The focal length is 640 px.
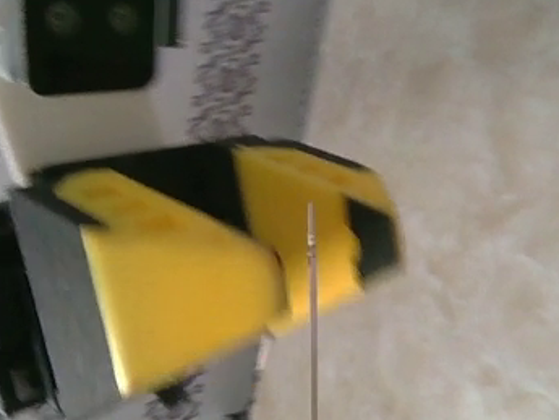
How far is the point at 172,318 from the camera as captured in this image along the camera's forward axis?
12.7 centimetres

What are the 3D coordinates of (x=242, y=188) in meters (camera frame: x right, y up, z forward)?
(-0.011, 0.006, 0.190)

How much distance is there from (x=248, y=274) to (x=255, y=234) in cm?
6.3

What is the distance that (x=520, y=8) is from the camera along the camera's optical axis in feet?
1.264

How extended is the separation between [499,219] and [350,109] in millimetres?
244

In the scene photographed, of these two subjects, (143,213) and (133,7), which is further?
(133,7)

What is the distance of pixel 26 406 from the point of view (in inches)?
6.99

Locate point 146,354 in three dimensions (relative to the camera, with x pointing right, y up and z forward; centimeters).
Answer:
(-2.7, -2.9, 12.9)

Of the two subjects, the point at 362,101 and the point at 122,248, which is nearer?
the point at 122,248

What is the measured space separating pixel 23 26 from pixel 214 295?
0.304ft

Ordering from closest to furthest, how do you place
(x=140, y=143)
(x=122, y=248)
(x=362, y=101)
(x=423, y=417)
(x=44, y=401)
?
(x=122, y=248), (x=44, y=401), (x=140, y=143), (x=423, y=417), (x=362, y=101)

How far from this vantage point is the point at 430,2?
0.486 metres

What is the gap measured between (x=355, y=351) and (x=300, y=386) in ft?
0.382

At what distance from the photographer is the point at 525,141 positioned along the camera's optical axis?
0.365 m

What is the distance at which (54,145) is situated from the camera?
0.188 m

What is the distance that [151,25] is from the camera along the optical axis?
19.2 cm

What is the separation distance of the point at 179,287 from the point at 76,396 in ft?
0.147

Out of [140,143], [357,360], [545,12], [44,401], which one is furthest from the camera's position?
[357,360]

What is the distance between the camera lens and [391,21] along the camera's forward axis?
1.775 ft

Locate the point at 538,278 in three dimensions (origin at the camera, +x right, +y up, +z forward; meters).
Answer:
(0.142, -0.037, 0.339)

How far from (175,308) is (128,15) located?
0.321ft

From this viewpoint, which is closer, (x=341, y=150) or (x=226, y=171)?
(x=226, y=171)

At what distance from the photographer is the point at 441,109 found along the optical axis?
17.78 inches
